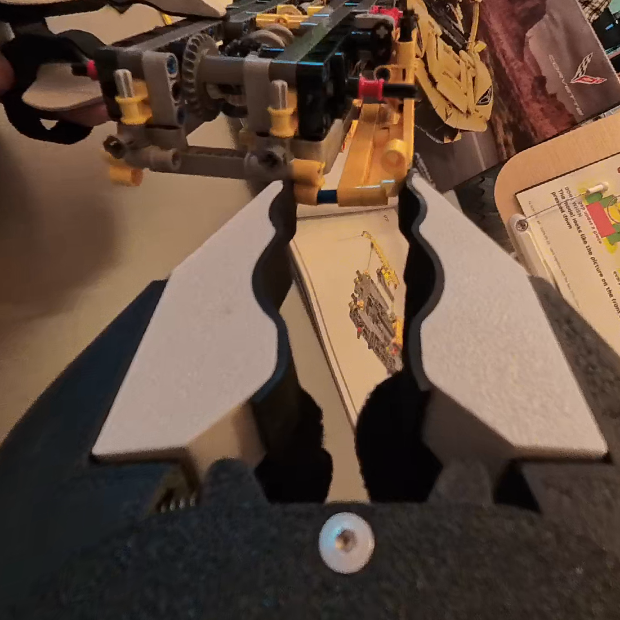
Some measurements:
[INFO] lens-to-spot at column 120, row 81 distance: 136 mm.
[INFO] Euclidean distance the spot at column 383, row 117 to the spot at column 511, row 168: 358 mm.
[INFO] the spot at column 383, row 117 vs the spot at column 598, row 358 nearer camera: The spot at column 598, row 358.
[INFO] sensor-to-spot at column 349, row 446 distance: 381 mm.
[INFO] the spot at column 263, row 226 depth (from camera): 109 mm.
